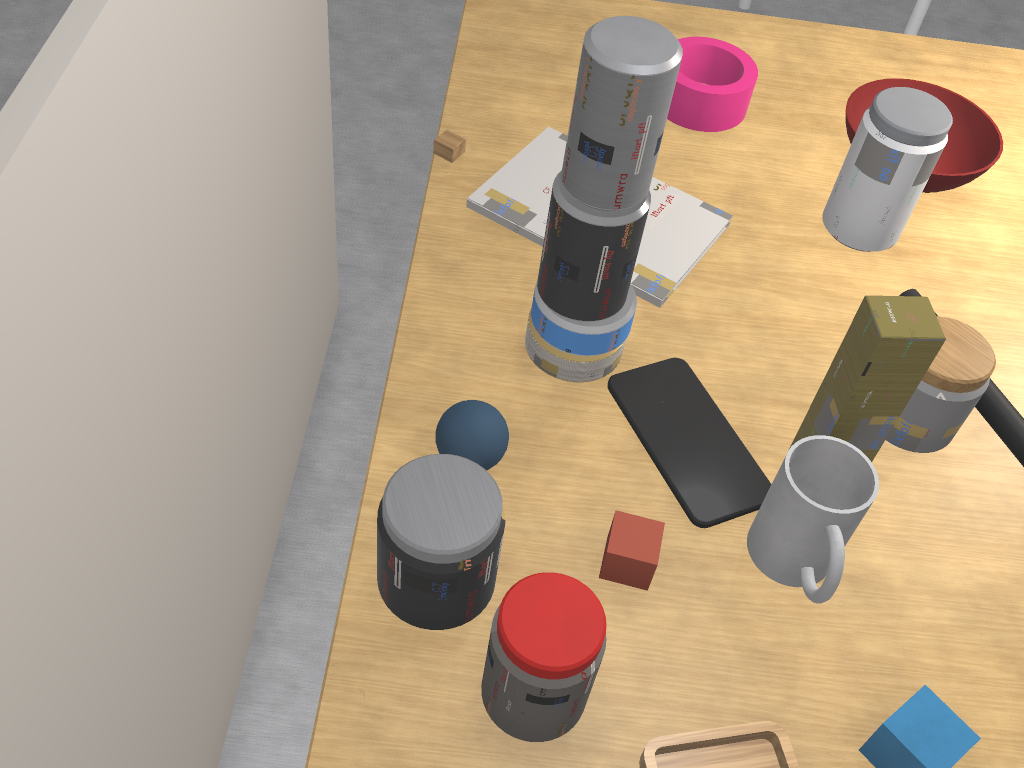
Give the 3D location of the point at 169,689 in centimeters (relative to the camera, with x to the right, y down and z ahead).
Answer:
(-32.6, 29.1, 102.3)

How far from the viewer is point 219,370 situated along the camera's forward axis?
1.061 m

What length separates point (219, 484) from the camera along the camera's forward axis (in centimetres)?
112.0

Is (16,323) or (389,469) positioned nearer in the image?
(16,323)

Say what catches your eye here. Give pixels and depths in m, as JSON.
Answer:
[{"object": "can", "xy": [588, 256], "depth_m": 0.801}, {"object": "phone", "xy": [690, 442], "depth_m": 0.871}]

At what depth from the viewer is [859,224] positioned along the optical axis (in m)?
1.027

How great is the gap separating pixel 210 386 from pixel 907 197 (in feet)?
2.235

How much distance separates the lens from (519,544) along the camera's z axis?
803 mm

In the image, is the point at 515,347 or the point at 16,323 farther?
the point at 515,347

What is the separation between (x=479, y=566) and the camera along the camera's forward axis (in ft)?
2.285

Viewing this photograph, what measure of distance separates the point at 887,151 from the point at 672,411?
1.039 feet

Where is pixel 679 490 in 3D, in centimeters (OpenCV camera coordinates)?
(13.1, 8.3, 83.9)

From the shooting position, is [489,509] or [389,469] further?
[389,469]

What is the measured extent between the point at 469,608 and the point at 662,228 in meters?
0.458

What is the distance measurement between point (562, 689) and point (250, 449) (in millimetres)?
701

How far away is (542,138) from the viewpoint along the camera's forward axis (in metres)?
1.104

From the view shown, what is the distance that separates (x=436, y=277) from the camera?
3.199ft

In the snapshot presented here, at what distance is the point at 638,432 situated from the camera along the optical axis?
2.868 ft
